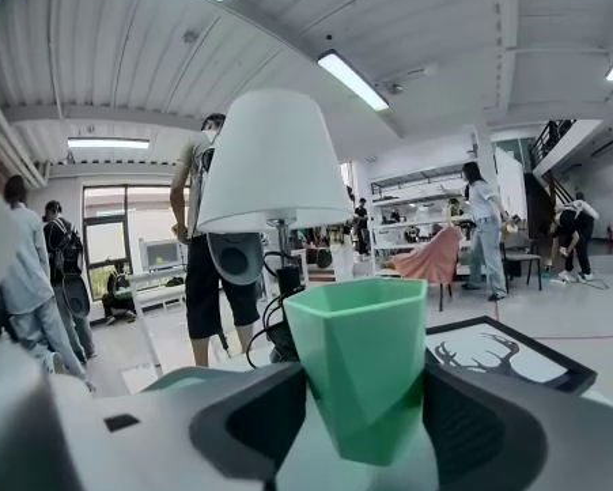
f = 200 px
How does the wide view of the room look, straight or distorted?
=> Distorted, with a fisheye-like curve.
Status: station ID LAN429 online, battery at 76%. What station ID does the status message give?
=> The station ID is LAN429.
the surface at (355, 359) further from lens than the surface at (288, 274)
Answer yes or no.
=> No
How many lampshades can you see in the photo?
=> There is one lampshade.
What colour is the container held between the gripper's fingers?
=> The container is green.
